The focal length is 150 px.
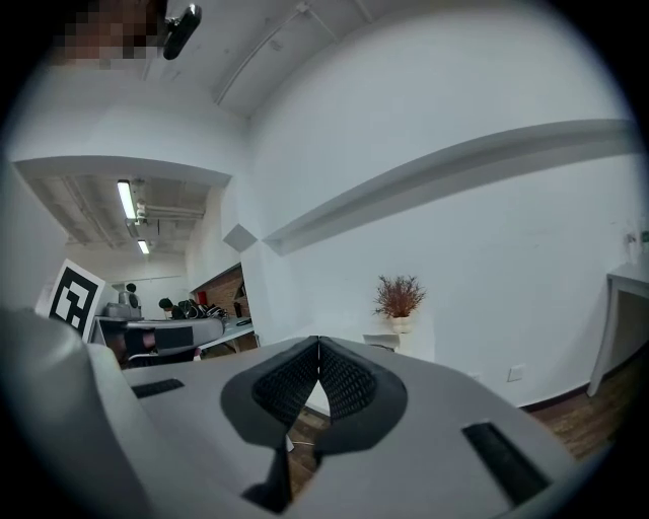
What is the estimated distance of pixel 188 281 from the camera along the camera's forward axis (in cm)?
402.9

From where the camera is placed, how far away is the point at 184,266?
13.570 feet

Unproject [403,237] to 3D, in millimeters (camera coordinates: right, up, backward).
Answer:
(385, 110, -694)

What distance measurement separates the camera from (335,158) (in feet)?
2.335

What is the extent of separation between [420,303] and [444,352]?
0.294 m

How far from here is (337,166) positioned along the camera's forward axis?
70.9cm

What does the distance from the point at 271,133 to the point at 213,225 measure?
1.629 m

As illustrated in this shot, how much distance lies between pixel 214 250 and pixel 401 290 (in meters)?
2.366

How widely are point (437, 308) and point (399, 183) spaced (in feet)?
2.091

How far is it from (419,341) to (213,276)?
8.533 ft

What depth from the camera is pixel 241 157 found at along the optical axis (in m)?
1.195

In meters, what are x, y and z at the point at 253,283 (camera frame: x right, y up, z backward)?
(-0.597, -0.194, -1.214)

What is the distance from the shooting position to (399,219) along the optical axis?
0.698 meters

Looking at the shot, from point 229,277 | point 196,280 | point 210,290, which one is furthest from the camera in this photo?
point 196,280

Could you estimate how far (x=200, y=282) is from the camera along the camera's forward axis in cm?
273.1

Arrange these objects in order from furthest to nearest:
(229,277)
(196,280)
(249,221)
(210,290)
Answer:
(196,280) > (210,290) > (229,277) > (249,221)

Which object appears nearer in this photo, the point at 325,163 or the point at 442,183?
the point at 442,183

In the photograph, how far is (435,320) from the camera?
0.615m

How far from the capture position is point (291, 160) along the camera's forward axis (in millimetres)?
900

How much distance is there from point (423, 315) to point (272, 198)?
46.62 inches

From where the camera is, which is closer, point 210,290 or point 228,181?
point 228,181

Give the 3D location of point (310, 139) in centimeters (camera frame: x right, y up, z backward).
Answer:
(-8.1, 74.3, -79.6)

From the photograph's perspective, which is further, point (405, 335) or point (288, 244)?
point (288, 244)
